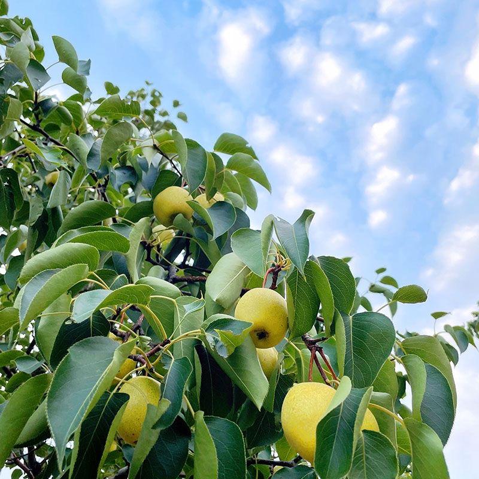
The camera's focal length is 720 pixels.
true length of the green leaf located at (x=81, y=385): 0.095 m.
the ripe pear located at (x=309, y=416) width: 0.068 m.
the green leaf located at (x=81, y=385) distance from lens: 0.515 m.
